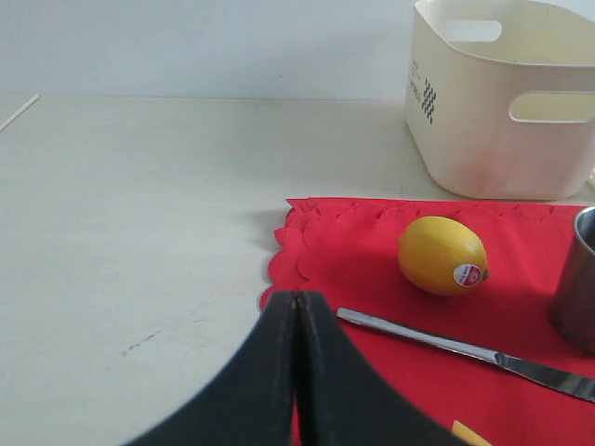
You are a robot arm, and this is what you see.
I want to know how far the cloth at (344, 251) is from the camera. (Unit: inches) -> 15.6 in
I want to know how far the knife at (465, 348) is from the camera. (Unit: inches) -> 12.1 in
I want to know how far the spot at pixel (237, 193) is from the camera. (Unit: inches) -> 18.9 in
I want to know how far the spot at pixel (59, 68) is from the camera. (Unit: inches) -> 26.7 in
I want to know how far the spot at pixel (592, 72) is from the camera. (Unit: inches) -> 14.1 in
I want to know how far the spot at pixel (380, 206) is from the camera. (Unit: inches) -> 17.8 in
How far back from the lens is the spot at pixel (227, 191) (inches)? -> 19.0 in
